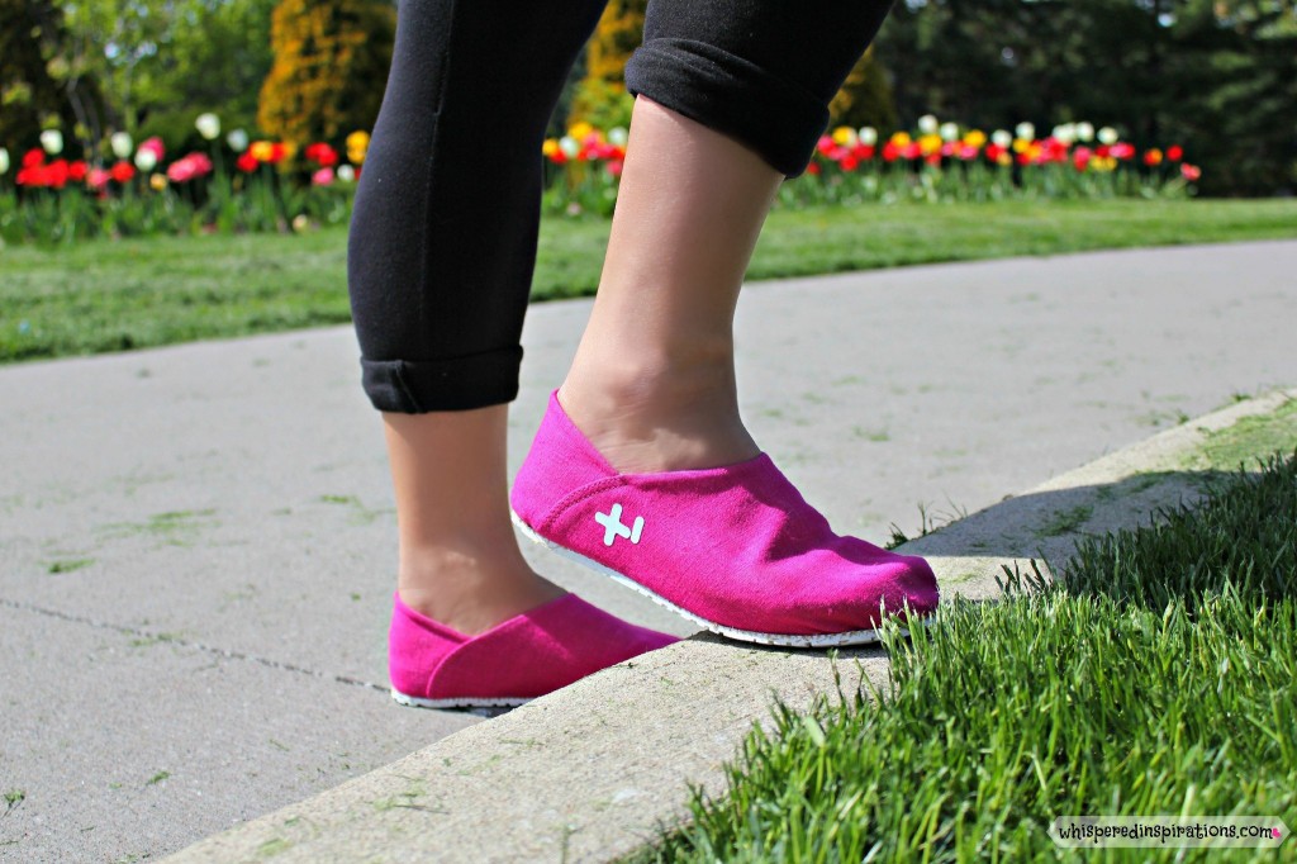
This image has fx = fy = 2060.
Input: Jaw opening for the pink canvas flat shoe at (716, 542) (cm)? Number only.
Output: 10.7
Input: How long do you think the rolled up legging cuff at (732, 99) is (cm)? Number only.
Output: 11.5
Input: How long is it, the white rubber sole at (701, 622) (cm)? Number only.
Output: 23.1
